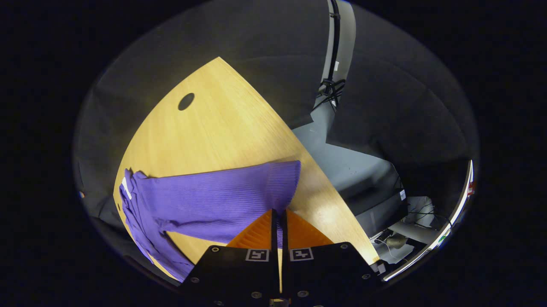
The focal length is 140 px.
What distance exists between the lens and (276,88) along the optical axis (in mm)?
517

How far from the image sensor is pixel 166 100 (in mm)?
288

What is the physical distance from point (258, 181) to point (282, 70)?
472 mm

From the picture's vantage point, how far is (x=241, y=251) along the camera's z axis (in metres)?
0.063

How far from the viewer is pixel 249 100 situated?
8.56 inches

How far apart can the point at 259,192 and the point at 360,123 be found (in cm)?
67.5

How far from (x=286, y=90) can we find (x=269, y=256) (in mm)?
636

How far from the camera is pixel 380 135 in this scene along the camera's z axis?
0.561 meters

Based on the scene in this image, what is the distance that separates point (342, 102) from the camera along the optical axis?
1.735 feet

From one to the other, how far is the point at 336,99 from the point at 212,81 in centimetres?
70.0

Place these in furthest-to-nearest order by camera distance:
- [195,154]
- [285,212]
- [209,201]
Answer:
[195,154], [209,201], [285,212]

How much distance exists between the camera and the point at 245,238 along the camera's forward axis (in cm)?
8.4

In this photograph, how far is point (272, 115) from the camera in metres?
0.203

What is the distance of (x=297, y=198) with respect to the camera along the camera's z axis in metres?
0.171

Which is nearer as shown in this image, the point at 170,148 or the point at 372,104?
the point at 170,148

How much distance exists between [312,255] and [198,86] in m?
0.402

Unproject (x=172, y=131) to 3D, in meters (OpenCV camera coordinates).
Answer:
(-0.238, -0.071, 0.248)

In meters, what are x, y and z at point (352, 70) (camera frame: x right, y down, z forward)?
(0.272, -0.348, 0.322)

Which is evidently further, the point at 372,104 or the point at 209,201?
the point at 372,104

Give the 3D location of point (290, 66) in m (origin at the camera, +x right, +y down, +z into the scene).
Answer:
(0.059, -0.380, 0.396)

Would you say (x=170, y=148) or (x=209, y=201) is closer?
(x=209, y=201)

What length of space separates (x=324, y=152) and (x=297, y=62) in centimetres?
70.7

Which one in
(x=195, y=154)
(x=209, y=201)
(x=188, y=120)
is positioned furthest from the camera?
(x=188, y=120)
